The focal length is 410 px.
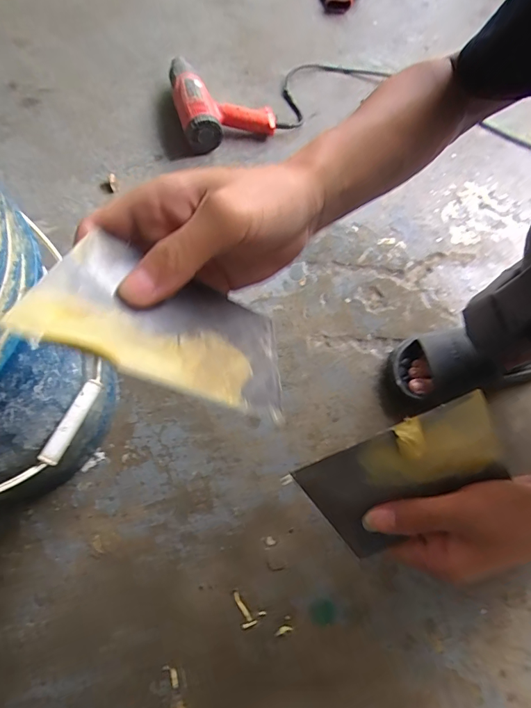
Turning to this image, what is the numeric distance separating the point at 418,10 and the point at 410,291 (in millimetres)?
806

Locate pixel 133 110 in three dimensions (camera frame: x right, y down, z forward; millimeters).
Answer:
(-261, -479, 812)

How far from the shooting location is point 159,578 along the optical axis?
1.694 feet

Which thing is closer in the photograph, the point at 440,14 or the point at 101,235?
the point at 101,235

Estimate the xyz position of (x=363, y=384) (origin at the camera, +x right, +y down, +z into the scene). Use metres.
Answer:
(0.150, 0.047, 0.633)

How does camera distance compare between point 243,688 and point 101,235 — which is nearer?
point 101,235

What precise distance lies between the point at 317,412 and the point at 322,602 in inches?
9.59

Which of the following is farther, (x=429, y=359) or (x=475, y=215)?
(x=475, y=215)

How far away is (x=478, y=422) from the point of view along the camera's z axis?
0.270 m

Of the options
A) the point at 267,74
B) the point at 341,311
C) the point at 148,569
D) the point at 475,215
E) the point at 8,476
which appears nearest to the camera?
the point at 8,476

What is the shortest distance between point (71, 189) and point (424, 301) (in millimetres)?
661

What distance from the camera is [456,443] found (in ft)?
0.883

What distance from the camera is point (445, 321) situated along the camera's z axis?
0.680m

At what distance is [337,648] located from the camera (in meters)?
0.490

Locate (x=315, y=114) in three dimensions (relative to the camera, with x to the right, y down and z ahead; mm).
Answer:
(103, -498, 859)

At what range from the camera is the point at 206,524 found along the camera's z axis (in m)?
0.544

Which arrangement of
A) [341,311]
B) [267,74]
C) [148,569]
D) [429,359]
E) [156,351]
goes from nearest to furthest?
[156,351] < [148,569] < [429,359] < [341,311] < [267,74]

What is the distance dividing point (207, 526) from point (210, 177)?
464 millimetres

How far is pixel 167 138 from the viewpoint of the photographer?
0.818m

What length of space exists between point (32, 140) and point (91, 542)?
2.397 feet

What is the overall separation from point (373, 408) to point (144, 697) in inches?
17.79

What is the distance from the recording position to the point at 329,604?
1.672 ft

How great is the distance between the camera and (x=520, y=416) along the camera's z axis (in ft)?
2.013
